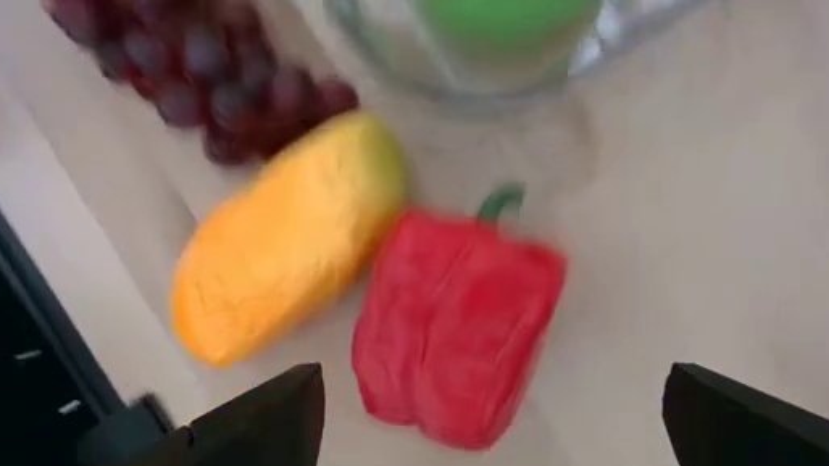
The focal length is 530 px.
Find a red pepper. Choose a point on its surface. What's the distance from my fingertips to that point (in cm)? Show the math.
Where the fingertips would meet: pixel (492, 382), depth ≈ 10.9 cm
Red pepper: pixel (465, 282), depth ≈ 17.8 cm
Ahead = object depth - fingertip depth = 17.8 - 10.9 = 6.9 cm
Right of the fingertips ≈ -0.3 cm
Down from the fingertips ≈ -2.2 cm
Distance = sqrt(ahead^2 + right^2 + down^2) = sqrt(6.9^2 + (-0.3)^2 + (-2.2)^2) = 7.2 cm
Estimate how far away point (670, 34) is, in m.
0.202
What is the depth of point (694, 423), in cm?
9.4
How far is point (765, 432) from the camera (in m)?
0.076
